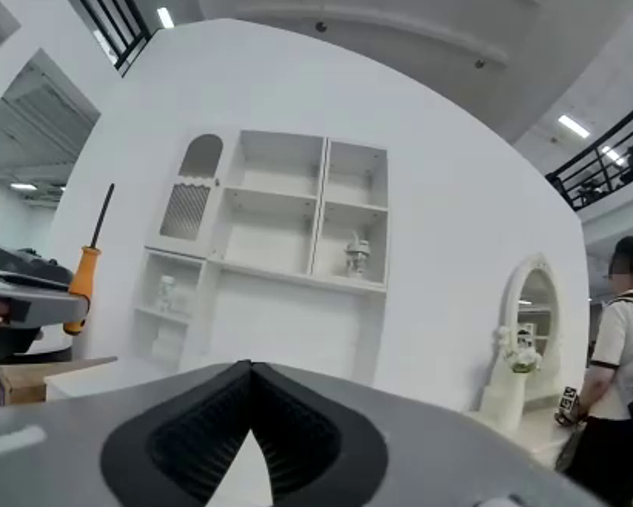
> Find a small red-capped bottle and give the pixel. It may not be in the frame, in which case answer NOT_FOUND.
NOT_FOUND
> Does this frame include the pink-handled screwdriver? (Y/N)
N.
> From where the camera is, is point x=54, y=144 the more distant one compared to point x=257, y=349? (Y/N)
Y.
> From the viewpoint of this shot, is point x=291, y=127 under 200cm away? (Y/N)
Y.
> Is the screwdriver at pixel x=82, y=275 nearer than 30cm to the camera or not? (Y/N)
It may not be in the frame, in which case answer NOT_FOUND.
Y.
